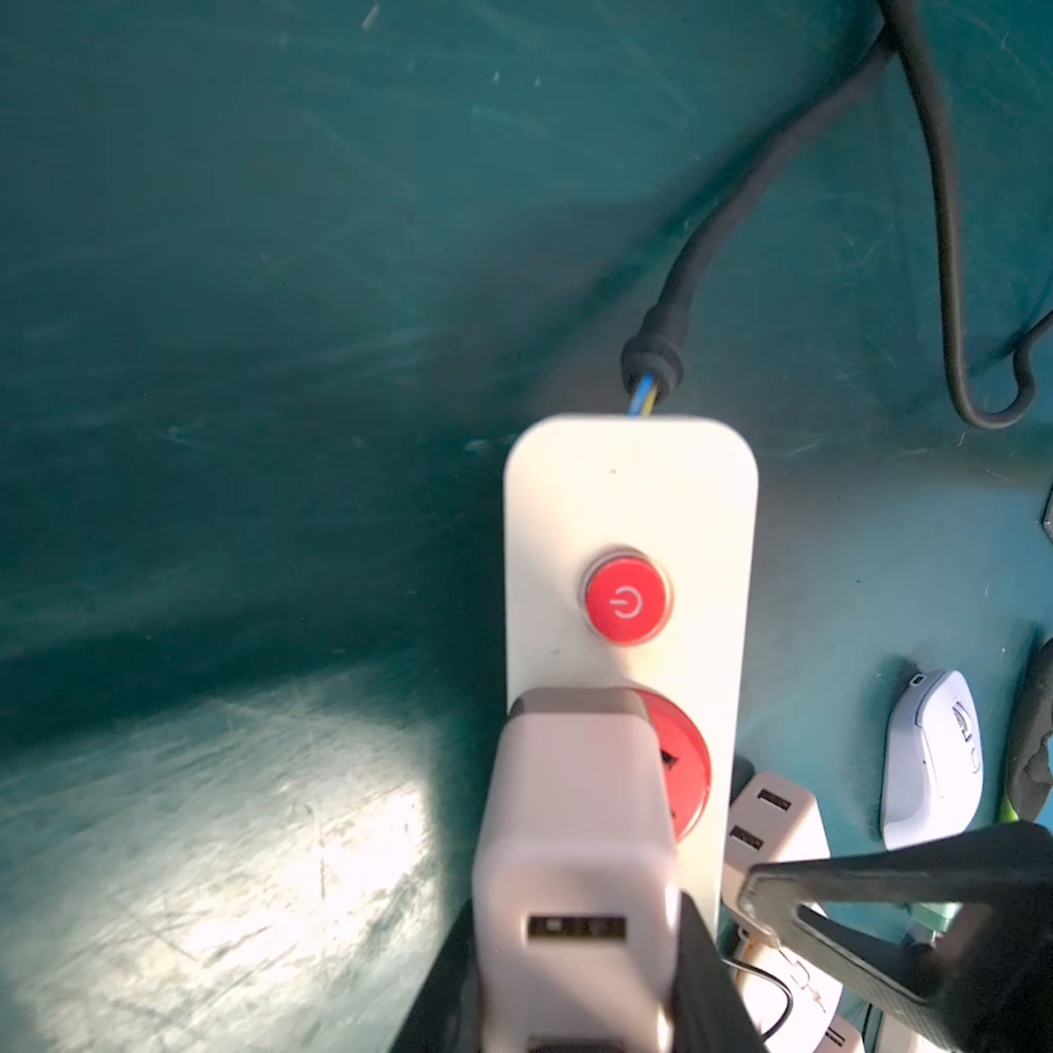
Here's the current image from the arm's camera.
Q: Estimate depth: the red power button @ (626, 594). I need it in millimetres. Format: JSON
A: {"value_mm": 97}
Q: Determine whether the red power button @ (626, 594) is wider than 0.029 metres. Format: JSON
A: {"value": false}
